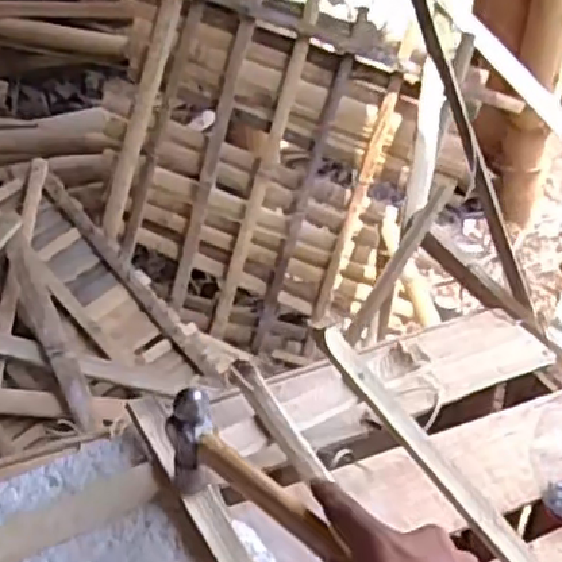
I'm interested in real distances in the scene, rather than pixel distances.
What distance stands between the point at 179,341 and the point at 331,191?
0.32m

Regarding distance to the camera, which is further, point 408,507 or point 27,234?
point 27,234

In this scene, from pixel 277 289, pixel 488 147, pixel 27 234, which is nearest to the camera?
pixel 27 234

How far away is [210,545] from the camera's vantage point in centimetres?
54.1

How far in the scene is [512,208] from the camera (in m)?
1.56

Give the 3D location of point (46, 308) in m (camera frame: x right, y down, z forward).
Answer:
(-0.294, 0.035, 1.103)

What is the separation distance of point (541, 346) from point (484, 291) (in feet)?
0.30

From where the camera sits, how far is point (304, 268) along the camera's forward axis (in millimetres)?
1294

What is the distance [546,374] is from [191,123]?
67.8 cm

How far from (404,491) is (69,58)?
1.52 meters

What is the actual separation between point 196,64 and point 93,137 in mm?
342

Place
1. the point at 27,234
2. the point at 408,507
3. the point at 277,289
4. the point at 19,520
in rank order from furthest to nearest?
the point at 277,289
the point at 27,234
the point at 408,507
the point at 19,520

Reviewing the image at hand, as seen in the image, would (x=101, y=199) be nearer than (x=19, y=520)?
No

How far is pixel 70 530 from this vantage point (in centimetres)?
55.7

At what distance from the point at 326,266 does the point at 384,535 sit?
878mm

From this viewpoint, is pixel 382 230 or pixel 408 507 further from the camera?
pixel 382 230

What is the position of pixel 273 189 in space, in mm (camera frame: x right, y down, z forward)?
(-11, -131, 1285)

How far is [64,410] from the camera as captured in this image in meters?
1.05

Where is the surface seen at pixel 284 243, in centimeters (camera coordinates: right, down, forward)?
(0.5, -5.4, 129.4)

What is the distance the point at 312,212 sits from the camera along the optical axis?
1.28m

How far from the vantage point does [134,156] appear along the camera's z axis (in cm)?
131.4

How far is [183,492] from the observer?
568 millimetres

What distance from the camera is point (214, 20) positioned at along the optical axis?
1.25 metres
